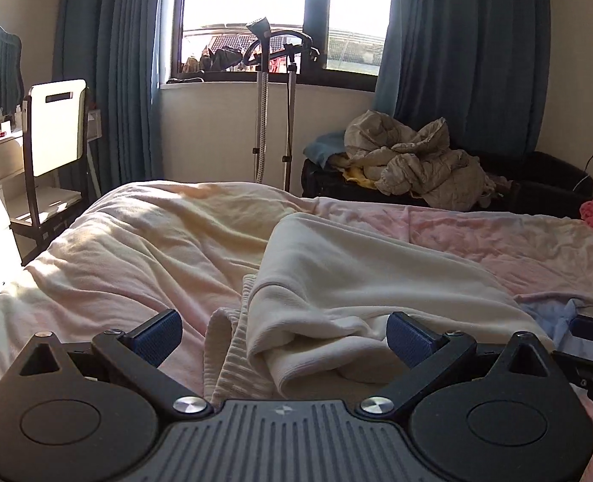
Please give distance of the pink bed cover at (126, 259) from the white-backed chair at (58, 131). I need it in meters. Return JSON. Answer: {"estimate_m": 1.001}
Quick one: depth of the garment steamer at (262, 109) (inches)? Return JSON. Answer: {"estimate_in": 50.1}
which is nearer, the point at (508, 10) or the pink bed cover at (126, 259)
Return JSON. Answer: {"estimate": "pink bed cover at (126, 259)"}
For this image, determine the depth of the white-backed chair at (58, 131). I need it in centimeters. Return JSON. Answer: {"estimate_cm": 91.3}
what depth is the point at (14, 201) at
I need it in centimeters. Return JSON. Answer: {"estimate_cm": 91.0}
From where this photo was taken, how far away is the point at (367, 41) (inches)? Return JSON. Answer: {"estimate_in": 62.5}
